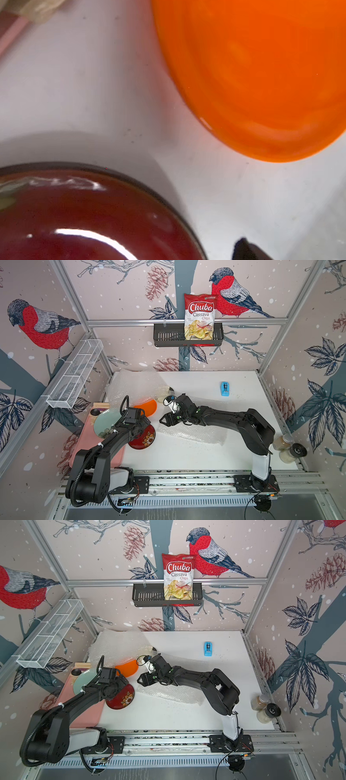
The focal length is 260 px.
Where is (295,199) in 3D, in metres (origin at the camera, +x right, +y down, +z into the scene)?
(0.062, 0.034, 0.166)

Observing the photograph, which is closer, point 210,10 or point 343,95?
point 210,10

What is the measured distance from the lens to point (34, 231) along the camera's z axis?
3.67 inches

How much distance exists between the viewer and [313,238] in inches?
6.98

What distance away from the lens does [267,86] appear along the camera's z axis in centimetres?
14.3

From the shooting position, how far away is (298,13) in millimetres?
149

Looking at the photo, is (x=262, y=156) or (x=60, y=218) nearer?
(x=60, y=218)

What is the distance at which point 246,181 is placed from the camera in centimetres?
14.7

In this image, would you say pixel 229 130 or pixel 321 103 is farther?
pixel 321 103

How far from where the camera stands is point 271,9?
14.0cm

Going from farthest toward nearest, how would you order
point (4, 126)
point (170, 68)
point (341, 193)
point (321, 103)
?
point (341, 193)
point (321, 103)
point (170, 68)
point (4, 126)

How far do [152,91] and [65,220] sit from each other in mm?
61

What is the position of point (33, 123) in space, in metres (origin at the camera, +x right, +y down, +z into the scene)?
(-0.052, -0.002, 0.090)

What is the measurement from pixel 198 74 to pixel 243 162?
0.05 meters

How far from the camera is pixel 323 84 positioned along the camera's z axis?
0.528 feet

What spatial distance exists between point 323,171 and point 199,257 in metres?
0.09

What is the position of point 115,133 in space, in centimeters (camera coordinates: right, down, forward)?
(-2.4, 0.1, 10.8)

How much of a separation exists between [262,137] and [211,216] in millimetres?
43

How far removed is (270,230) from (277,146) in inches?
1.73

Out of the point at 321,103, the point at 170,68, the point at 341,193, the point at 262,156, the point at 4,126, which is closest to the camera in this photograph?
the point at 4,126

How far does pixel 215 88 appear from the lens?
0.13 metres

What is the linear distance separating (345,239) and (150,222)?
134 millimetres

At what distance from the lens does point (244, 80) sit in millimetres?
135
